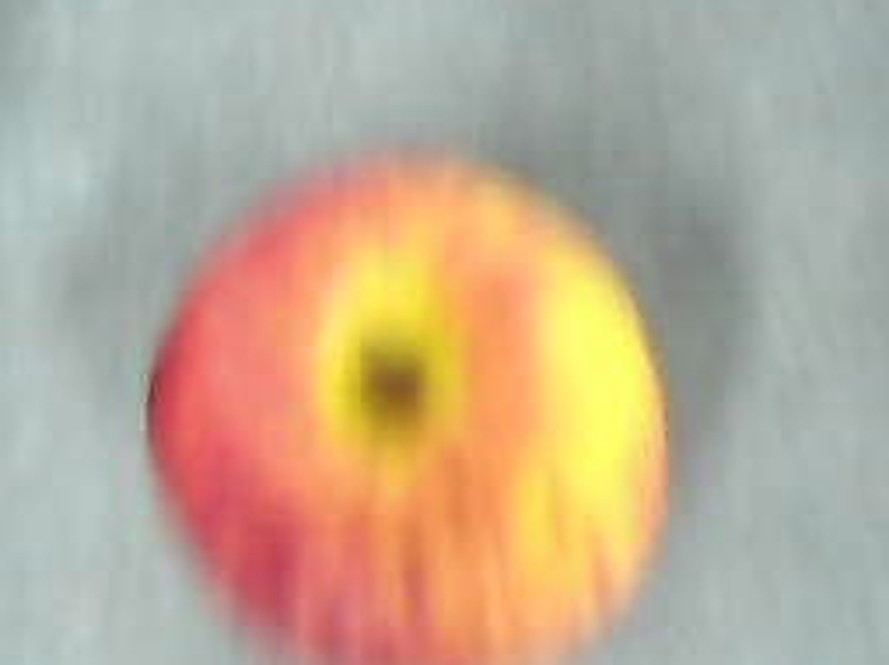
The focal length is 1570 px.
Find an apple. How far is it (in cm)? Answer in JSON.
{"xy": [404, 414], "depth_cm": 20.4}
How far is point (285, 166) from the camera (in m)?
0.283
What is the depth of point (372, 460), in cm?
20.4
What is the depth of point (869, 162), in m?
0.258
